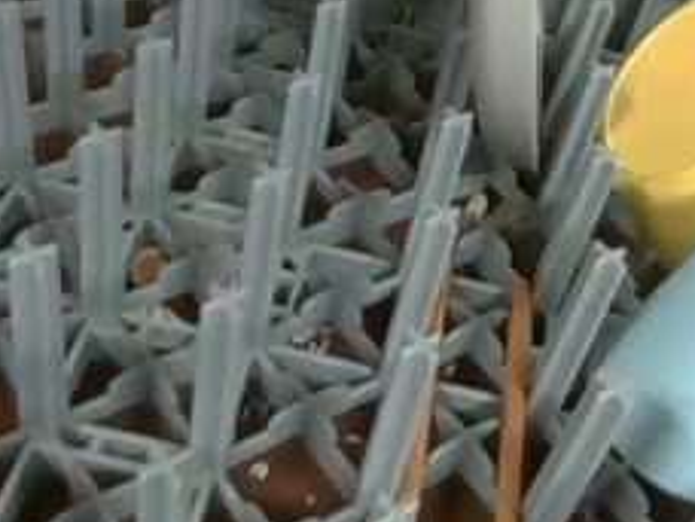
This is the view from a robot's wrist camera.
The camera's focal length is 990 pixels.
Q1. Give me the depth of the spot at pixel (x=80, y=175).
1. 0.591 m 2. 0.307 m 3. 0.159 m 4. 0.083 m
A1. 2

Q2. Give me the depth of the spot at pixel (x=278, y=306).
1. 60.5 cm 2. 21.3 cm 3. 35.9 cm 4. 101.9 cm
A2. 3

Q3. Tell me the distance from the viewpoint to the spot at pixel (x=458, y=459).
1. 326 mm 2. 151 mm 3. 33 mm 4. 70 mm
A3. 1

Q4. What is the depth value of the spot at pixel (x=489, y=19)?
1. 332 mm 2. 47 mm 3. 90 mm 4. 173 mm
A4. 1

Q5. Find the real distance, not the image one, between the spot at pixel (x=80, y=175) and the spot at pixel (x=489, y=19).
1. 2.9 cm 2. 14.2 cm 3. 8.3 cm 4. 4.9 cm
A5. 2

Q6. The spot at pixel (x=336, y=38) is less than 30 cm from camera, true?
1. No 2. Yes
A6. 1

